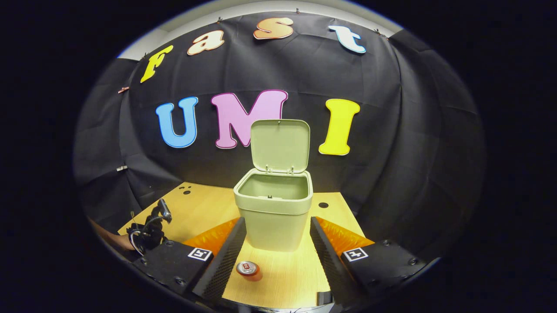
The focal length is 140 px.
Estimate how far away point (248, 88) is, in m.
0.507
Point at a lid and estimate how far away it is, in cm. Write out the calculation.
Location: (279, 135)
Edges: (251, 146), (309, 146)
Apparent size = 309 − 251 = 58 px
Actual size ≈ 18.5 cm
Depth = focal length × actual size ÷ apparent size = 140 × 18.5 ÷ 58 = 44.7 cm
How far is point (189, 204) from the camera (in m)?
0.607
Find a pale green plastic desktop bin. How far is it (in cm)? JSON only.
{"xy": [273, 189], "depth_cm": 50.9}
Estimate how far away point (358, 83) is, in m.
0.457
